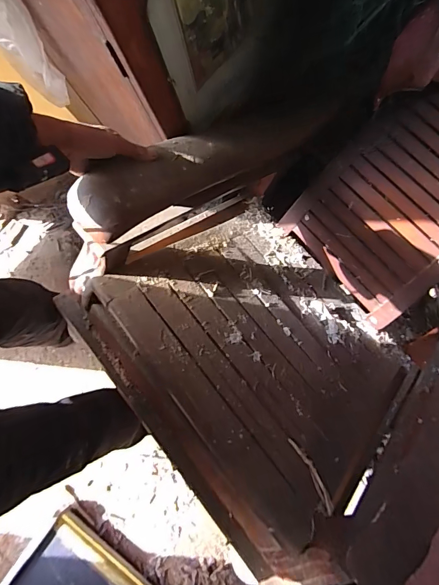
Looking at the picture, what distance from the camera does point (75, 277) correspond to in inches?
29.63

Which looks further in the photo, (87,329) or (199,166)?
(87,329)

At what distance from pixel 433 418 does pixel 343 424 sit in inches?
8.75

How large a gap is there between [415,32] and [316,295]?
1.901 ft

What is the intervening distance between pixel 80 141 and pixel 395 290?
2.319 ft

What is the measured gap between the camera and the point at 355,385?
0.798 m

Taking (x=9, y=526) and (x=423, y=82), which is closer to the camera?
(x=423, y=82)

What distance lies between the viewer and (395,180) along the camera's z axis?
0.750 m

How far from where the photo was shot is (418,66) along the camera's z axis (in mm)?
551

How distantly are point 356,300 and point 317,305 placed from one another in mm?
115

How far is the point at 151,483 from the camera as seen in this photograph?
4.204 ft

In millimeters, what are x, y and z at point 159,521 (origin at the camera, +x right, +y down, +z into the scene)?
(-153, 631, 1276)

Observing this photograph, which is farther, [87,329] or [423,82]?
[87,329]

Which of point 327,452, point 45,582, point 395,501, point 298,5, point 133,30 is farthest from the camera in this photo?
point 45,582

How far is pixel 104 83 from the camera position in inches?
22.84

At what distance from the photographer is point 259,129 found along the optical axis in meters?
0.701

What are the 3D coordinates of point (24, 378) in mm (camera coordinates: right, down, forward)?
(-576, 227, 1298)

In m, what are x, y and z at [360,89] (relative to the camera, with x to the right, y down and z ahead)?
(0.297, -0.428, 0.680)

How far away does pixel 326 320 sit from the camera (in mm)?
861

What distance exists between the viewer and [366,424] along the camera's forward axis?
2.478 feet

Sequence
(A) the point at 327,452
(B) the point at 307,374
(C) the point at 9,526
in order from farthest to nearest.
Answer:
(C) the point at 9,526 > (B) the point at 307,374 > (A) the point at 327,452

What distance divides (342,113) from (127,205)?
20.88 inches

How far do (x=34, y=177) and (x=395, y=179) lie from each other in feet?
2.247
